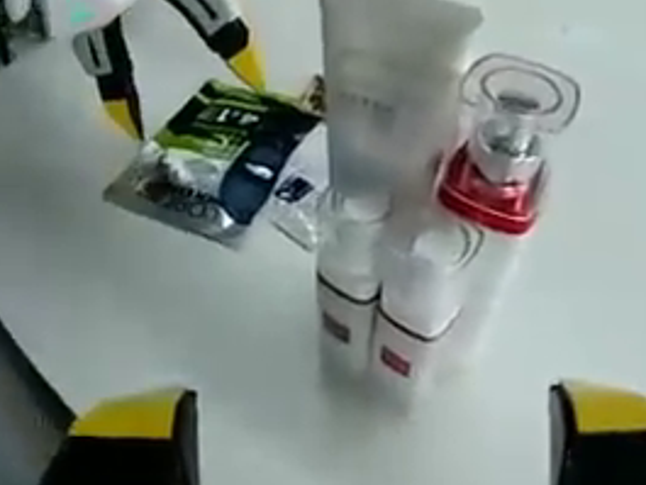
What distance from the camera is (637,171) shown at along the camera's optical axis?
35.8 centimetres

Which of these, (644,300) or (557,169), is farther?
(557,169)

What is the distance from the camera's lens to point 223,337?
0.282m

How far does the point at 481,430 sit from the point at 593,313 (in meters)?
0.106

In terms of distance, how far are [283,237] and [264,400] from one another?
0.361ft

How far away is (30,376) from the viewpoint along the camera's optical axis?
26.6cm

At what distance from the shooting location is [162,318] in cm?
28.8

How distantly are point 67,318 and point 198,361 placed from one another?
0.091m

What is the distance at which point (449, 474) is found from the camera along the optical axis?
0.749 ft

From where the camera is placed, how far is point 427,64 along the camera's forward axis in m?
0.159

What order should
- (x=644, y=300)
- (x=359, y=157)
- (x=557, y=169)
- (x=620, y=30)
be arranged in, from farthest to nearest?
(x=620, y=30) → (x=557, y=169) → (x=644, y=300) → (x=359, y=157)

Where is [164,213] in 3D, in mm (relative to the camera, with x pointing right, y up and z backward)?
(-108, 17, -338)

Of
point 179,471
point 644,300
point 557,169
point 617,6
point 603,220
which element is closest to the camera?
point 179,471

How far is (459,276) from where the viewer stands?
17.4cm

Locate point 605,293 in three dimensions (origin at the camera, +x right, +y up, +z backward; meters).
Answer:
(0.176, -0.038, -0.289)

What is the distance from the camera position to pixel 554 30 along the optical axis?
512 mm

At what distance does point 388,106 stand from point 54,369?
0.771 ft

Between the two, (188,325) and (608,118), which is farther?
(608,118)

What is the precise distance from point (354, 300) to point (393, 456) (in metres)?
0.092

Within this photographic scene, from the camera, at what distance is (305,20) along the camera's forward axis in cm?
51.7

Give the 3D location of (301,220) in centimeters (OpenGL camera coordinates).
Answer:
(-1.4, 1.4, -33.3)

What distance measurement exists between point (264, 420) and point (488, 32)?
0.454m
